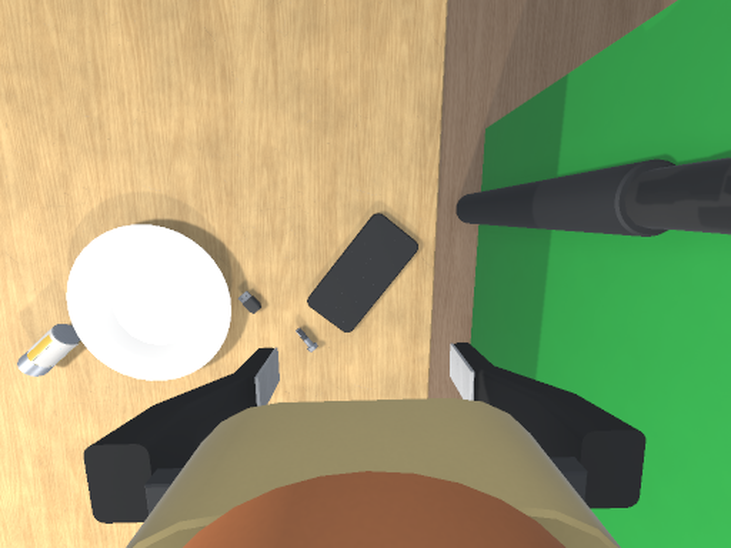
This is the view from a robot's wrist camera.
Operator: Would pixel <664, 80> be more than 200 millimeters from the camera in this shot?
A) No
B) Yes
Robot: B)
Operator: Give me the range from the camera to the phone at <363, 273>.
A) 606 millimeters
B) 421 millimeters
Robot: B)
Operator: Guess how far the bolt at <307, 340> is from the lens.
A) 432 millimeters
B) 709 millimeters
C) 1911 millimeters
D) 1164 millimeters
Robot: A)
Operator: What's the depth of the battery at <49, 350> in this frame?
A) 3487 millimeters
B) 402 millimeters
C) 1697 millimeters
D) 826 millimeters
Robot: B)
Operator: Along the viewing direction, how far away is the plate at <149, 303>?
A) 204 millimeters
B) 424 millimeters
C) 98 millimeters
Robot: B)
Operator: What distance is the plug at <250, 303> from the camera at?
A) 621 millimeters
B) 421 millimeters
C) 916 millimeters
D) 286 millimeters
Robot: B)
